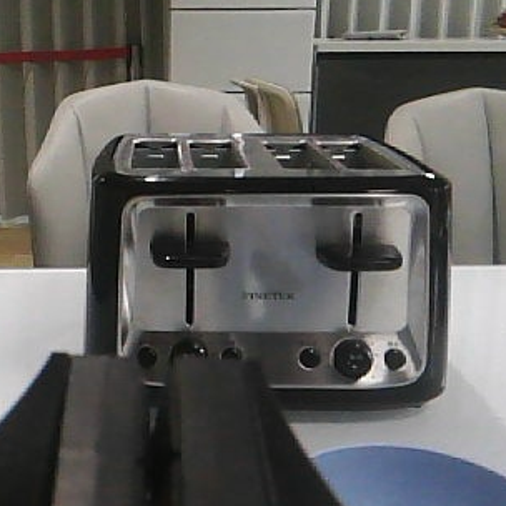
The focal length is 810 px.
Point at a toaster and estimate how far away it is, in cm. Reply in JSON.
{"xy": [290, 253], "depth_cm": 56.2}
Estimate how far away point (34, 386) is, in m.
0.105
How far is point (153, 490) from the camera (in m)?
0.089
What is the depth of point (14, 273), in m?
0.919
